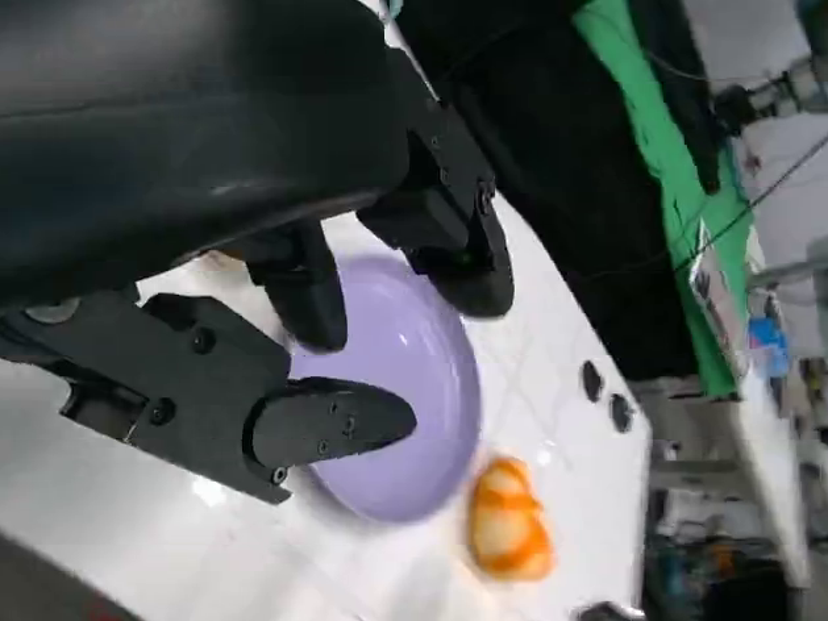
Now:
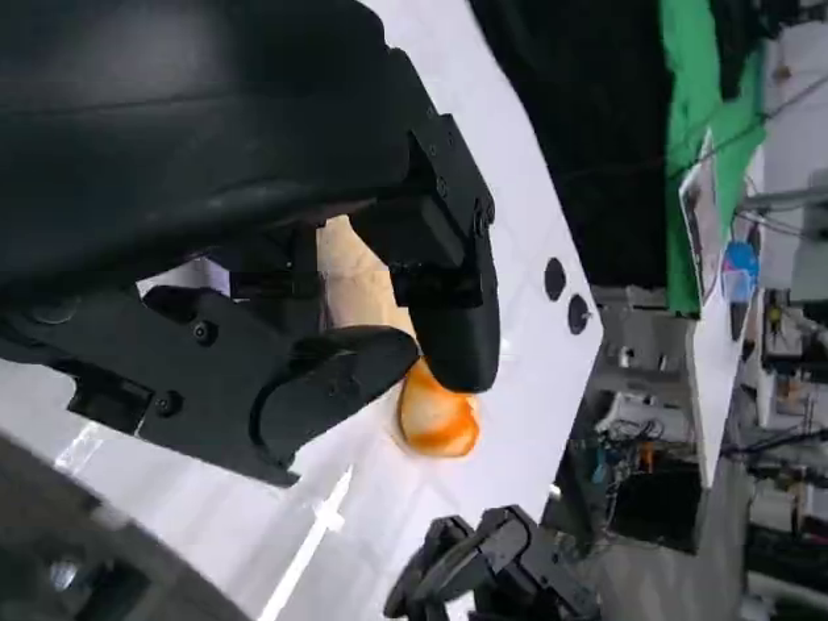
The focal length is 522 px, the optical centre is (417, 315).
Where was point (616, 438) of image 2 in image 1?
[684, 542]
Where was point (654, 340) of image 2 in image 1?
[696, 429]
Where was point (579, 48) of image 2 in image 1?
[568, 171]
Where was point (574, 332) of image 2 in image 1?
[620, 430]
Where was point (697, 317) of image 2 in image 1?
[737, 399]
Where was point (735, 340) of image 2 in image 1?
[782, 416]
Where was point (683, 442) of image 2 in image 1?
[756, 538]
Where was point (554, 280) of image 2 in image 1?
[591, 383]
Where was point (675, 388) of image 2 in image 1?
[732, 478]
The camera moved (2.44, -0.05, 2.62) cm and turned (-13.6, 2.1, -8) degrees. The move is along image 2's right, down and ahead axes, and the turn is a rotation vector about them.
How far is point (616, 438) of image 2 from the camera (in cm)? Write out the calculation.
Match in image 1: (684, 542)
Lens distortion: small
With the camera's turn undone = (684, 542) rotated by (13.6, -2.1, 8) degrees = (619, 434)
Shift in y = 434 − 438 = -4 px, too small to triangulate
Estimated depth ≈ 258.2 cm
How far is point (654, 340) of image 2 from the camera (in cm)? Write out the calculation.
Match in image 1: (696, 429)
Lens distortion: small
With the camera's turn undone = (696, 429) rotated by (13.6, -2.1, 8) degrees = (655, 337)
Shift in y = 337 − 340 = -3 px, too small to triangulate
Estimated depth ≈ 315.9 cm
